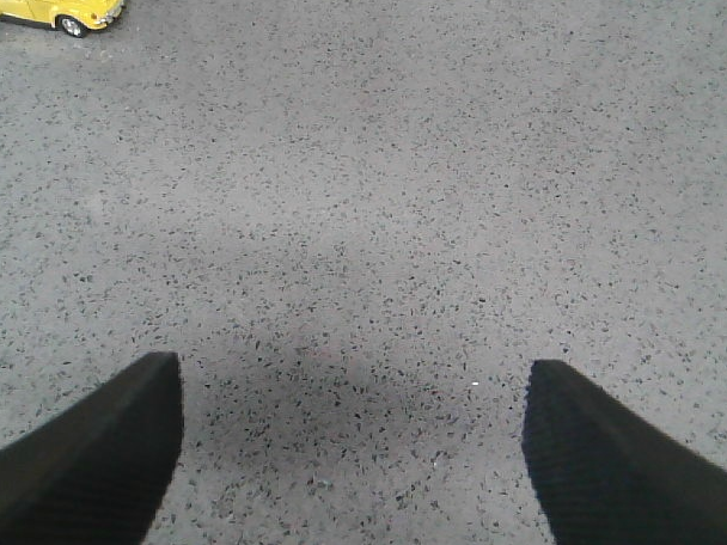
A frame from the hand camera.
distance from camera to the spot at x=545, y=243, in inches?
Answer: 12.4 in
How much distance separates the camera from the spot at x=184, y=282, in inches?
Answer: 11.6 in
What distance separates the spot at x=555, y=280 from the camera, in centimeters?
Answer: 30.4 cm
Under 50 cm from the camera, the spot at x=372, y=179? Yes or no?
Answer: yes
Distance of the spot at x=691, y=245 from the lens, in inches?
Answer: 12.5 in
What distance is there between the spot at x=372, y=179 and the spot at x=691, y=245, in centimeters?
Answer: 17.4 cm
